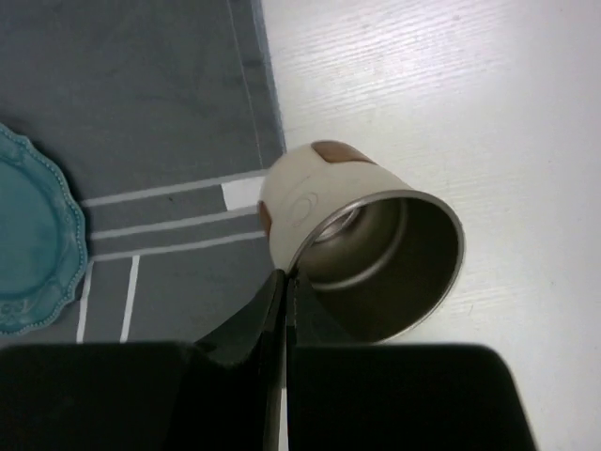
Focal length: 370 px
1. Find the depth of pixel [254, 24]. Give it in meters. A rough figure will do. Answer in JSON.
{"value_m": 0.29}
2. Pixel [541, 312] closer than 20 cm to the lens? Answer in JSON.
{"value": false}
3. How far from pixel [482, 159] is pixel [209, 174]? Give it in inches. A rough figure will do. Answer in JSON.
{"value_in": 9}
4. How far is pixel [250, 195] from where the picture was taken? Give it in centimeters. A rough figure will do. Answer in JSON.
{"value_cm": 32}
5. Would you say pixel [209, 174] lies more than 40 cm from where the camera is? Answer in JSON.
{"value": false}
